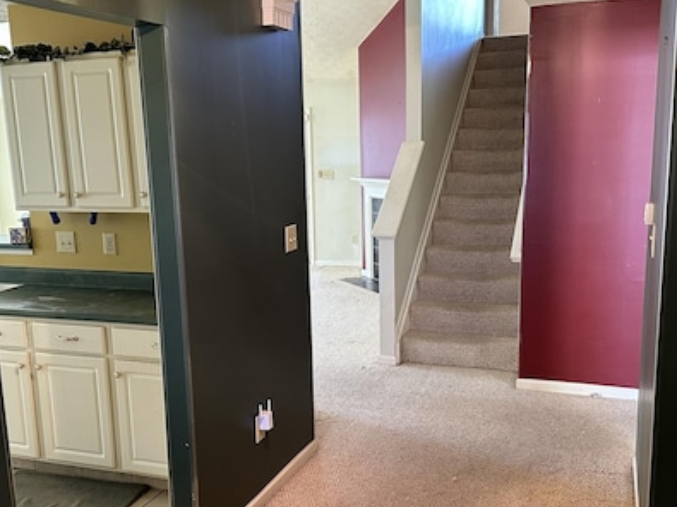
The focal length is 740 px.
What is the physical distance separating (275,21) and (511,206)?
294 cm

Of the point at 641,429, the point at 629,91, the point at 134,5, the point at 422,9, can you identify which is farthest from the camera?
the point at 422,9

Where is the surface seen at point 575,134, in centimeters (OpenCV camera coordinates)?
(128, -64, 407)

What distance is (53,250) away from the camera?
143 inches

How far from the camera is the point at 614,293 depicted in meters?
4.12

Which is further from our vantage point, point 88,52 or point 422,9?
point 422,9

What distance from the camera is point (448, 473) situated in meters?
3.33

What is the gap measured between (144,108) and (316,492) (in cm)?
175

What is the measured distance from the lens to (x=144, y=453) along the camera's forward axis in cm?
307

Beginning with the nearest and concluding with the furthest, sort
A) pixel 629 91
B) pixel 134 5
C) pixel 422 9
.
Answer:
pixel 134 5
pixel 629 91
pixel 422 9

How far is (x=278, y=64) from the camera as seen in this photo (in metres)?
3.07

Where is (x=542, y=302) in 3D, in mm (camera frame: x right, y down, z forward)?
(1180, 285, 4301)

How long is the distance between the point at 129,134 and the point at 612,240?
2.59 meters

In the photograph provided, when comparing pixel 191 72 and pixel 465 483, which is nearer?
pixel 191 72

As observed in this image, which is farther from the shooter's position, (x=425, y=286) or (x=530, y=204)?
(x=425, y=286)

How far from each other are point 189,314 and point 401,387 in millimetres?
2284

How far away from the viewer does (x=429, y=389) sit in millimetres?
4464

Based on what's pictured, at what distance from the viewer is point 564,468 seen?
3369 millimetres

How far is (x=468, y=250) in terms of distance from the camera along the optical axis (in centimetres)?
536

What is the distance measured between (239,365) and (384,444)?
1162mm

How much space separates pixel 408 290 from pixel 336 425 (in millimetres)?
1490

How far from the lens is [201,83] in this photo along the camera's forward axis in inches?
99.5

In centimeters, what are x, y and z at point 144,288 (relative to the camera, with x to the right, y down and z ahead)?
(-90, 17, 344)
